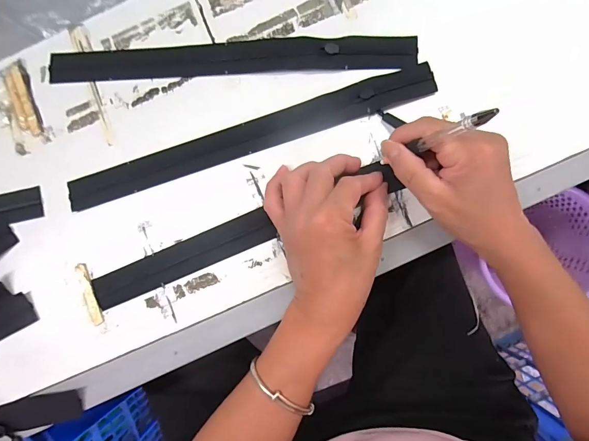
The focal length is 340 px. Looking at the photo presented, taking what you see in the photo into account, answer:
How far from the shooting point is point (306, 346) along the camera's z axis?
0.871 feet

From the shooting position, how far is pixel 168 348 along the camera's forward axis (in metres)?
0.318

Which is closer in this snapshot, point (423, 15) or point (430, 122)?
point (430, 122)

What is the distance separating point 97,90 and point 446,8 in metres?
0.340

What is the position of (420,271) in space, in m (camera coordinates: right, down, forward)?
(0.150, 0.060, 0.405)

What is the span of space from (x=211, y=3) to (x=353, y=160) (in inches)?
8.28

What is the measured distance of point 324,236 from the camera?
0.794 ft

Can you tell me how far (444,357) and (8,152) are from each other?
49.9cm

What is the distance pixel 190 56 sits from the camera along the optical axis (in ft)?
1.090

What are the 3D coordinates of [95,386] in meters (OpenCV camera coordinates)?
(-0.186, 0.156, 0.321)

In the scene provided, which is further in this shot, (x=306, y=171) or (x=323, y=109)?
(x=323, y=109)

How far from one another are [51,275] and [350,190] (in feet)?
0.939

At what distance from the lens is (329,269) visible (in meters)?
0.251

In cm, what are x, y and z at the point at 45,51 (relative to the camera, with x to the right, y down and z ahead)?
(-24.7, -16.9, 34.1)

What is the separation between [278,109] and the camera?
0.320 metres

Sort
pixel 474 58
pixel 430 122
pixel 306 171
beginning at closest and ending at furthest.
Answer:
pixel 430 122 < pixel 306 171 < pixel 474 58

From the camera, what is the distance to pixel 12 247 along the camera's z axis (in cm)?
32.6

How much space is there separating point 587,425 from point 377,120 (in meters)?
0.304

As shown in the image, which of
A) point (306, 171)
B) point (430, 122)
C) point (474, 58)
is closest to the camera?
point (430, 122)

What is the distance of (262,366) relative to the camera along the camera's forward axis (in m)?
0.283

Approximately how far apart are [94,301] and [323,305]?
0.214 meters

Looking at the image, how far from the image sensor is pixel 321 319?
0.860ft
